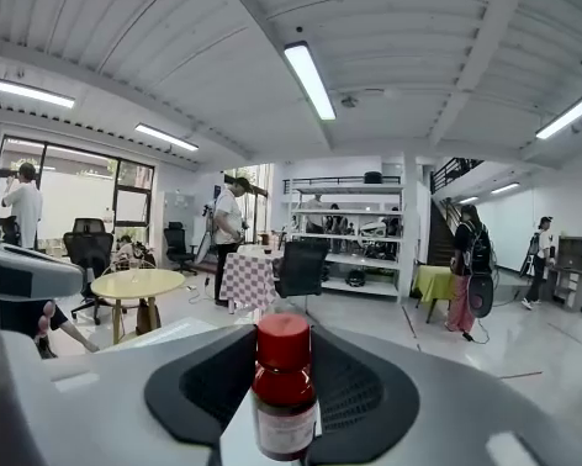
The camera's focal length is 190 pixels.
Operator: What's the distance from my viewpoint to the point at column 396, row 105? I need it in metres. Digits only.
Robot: 2.17
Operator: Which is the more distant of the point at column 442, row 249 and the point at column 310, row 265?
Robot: point at column 442, row 249
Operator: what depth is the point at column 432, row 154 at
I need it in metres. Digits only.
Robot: 2.83
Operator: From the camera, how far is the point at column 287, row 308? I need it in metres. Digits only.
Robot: 2.48
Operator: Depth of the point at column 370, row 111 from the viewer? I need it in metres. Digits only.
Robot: 2.43
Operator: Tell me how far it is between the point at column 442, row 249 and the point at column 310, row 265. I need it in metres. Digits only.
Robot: 5.67
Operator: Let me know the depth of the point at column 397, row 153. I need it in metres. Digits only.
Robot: 3.13
